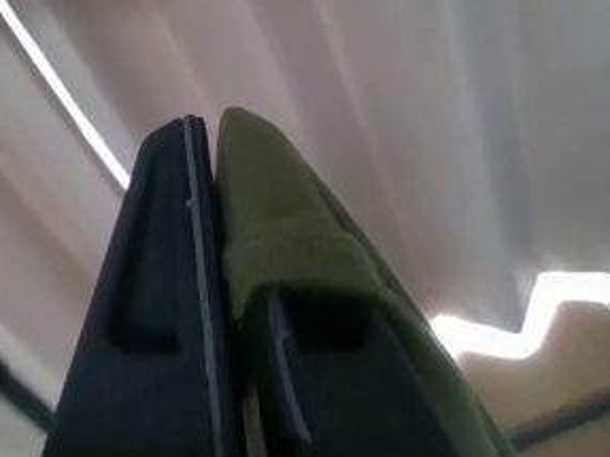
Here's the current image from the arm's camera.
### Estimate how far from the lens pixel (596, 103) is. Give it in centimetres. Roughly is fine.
Looks like 93 centimetres.

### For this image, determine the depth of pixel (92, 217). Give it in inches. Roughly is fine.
Approximately 30 inches.

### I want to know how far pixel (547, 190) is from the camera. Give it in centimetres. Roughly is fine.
103 centimetres from the camera.

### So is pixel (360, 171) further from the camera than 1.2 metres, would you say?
No.

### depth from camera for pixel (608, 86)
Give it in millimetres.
That's 912 millimetres.

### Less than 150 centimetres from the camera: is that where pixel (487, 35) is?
Yes.

